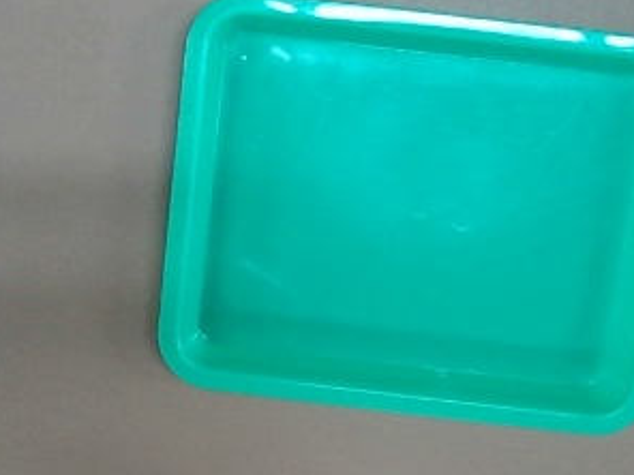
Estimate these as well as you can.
(1) How far from the camera would you say the point at x=617, y=142 is in m? Format: JSON
Solution: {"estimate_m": 0.563}
(2) please estimate depth for the point at x=412, y=341
Use m. Format: JSON
Solution: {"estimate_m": 0.586}
(3) Calculate the distance from the point at x=412, y=341 to the point at x=7, y=441. Use m. Format: JSON
Solution: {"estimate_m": 0.301}
